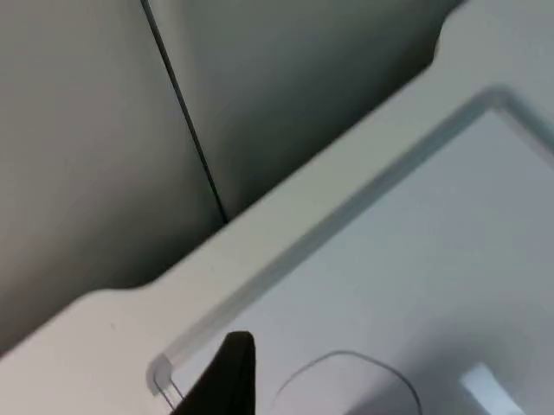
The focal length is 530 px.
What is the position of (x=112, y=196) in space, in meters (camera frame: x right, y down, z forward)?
(-0.141, -0.017, 0.449)

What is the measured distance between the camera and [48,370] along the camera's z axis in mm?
425

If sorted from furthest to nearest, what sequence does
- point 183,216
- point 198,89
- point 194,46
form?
point 183,216 → point 198,89 → point 194,46

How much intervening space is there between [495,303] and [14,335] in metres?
0.423

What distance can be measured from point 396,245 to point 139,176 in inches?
8.72

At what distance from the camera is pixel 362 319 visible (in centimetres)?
41.4

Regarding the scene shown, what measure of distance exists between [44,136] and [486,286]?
1.100 ft

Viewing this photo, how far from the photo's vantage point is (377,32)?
20.13 inches

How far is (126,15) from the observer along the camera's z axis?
303mm

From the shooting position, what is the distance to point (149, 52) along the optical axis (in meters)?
0.339

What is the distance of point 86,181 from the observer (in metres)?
0.407

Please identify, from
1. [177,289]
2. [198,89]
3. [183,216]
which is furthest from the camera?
[183,216]

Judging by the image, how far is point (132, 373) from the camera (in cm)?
42.0

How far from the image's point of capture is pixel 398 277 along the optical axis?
1.384ft

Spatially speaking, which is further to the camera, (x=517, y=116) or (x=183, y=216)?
(x=183, y=216)

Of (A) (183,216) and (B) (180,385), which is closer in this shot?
(B) (180,385)

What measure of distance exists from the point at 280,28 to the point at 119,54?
0.142m

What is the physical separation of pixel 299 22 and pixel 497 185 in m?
0.208

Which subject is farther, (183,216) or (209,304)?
(183,216)

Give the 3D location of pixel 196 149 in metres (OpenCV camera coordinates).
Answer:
(-0.075, -0.061, 0.477)

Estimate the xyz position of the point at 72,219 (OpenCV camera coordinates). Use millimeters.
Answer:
(-170, 2, 437)

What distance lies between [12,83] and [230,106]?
0.199 metres

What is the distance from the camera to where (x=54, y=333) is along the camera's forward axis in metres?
0.433
